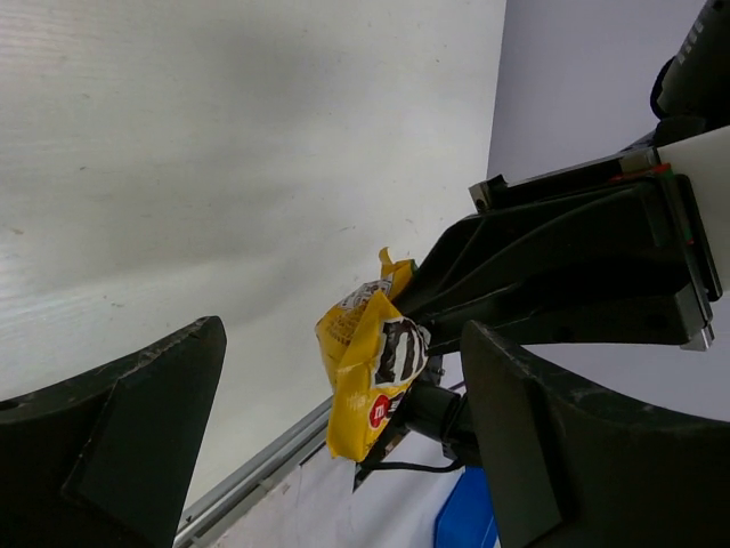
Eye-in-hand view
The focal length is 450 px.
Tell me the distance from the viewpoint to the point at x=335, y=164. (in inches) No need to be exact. Approximately 14 in.
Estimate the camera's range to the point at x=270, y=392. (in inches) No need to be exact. Its depth is about 13 in.
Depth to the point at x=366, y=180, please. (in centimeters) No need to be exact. 39 cm or so.
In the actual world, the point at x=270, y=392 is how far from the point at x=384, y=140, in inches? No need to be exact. The distance is about 9 in.
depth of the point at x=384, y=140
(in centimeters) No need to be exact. About 40 cm from the camera.
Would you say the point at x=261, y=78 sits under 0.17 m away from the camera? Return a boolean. false
